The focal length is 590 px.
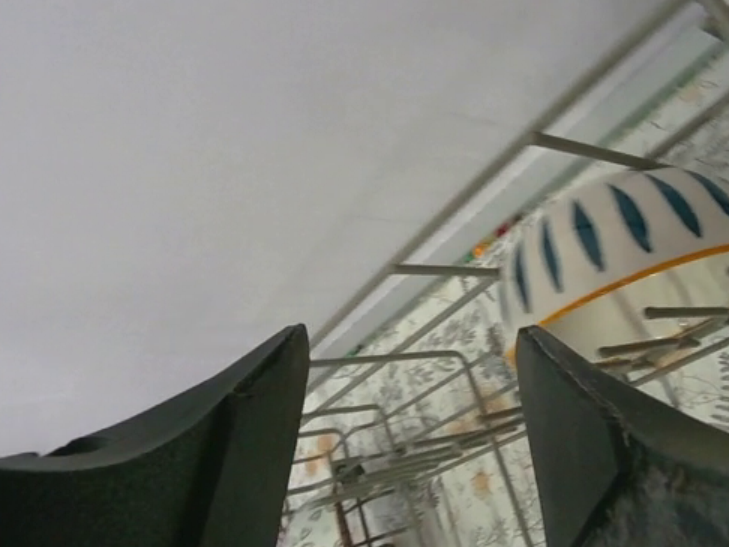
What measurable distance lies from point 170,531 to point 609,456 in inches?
2.37

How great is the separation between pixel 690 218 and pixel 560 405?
0.110 meters

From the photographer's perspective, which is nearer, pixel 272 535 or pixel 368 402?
pixel 272 535

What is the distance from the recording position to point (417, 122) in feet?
1.100

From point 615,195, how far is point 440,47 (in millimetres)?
130

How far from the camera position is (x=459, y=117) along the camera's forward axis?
342mm

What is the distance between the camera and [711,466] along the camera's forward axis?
58 mm

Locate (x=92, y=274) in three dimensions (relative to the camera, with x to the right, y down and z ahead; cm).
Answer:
(-17.6, 0.1, 39.6)

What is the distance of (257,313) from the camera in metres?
0.526

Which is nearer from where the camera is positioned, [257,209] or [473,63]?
[473,63]

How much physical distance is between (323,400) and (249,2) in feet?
1.530

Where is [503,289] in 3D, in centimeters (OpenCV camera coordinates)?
(5.3, 0.6, 22.0)

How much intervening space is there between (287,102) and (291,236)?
0.135 meters

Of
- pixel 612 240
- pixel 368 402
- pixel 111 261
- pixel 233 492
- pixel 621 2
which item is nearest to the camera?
pixel 233 492

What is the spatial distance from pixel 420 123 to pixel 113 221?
18.6cm

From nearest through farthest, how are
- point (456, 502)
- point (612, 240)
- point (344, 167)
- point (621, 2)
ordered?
point (612, 240)
point (621, 2)
point (344, 167)
point (456, 502)

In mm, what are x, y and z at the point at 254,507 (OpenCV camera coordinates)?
(-20, 43, 110)

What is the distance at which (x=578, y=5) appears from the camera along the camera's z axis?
0.280m

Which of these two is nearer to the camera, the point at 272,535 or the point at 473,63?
the point at 272,535

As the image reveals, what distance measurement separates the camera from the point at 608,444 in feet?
0.271

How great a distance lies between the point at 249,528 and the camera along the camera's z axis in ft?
0.355

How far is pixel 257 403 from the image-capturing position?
0.112m

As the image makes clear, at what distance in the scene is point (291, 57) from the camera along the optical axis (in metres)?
0.270
